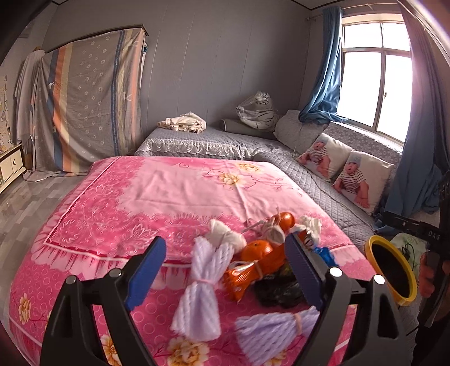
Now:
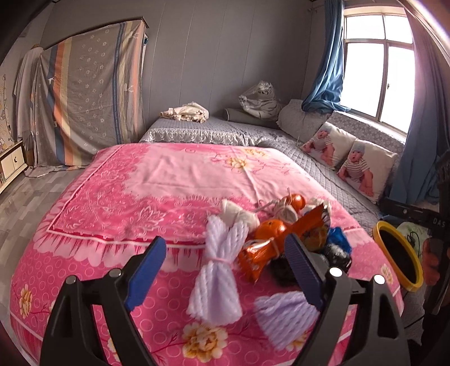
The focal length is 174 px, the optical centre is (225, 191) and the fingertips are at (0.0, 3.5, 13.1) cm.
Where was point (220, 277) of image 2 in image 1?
[203, 298]
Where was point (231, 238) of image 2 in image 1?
[216, 260]
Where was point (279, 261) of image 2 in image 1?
[262, 283]
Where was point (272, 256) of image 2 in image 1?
[256, 278]
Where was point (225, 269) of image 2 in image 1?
[208, 290]
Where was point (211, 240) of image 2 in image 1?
[196, 261]
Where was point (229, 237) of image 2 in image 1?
[214, 259]
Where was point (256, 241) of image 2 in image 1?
[240, 263]
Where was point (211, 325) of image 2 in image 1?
[193, 340]
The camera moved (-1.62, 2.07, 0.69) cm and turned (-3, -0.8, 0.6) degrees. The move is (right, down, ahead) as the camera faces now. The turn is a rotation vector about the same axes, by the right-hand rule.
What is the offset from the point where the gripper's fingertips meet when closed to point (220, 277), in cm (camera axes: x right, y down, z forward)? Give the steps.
In image 1: (203, 298)
Lens distortion: too large to triangulate
Depth ≈ 16.5 cm
Right of the camera ≈ -0.5 cm
Down from the camera ≈ 8.9 cm
Offset = (right, down, depth) − fingertips = (-0.5, 8.9, 16.5) − (0.0, 3.5, 13.1) = (-0.5, 5.4, 3.4) cm
Would the fingertips close on that exact spot? no
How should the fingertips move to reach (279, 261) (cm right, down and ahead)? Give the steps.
In image 1: (262, 283)
Lens distortion: large, but it has little effect on this depth
Corrected for the turn = (262, 283) rotated by (3, 0.8, -0.6) degrees = (264, 272)
Parallax in x = 264 − 279 = -15 px
Pixels from centre = 264 − 225 = 39 px
Depth = (focal length × move right − pixels from centre × move ahead) / parallax = (174 × (-1.62) − 39 × 0.69) / (-15) = (-281.88 − 26.91) / (-15) = -308.79 / (-15) = 20.6 cm
Right of the camera ≈ 7.0 cm
Down from the camera ≈ 9.2 cm
Offset = (right, down, depth) − fingertips = (7.0, 9.2, 20.6) − (0.0, 3.5, 13.1) = (7.0, 5.7, 7.5) cm
Would the fingertips close on that exact spot? no
